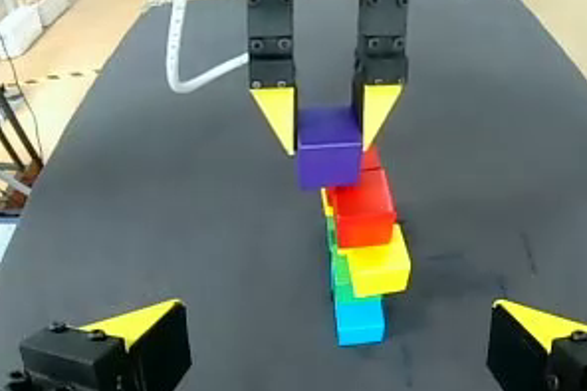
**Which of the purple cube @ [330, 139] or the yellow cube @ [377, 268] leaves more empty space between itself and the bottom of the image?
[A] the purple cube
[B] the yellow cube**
[A] the purple cube

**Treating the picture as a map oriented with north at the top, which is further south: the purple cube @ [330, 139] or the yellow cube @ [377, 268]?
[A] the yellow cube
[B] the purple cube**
[A] the yellow cube

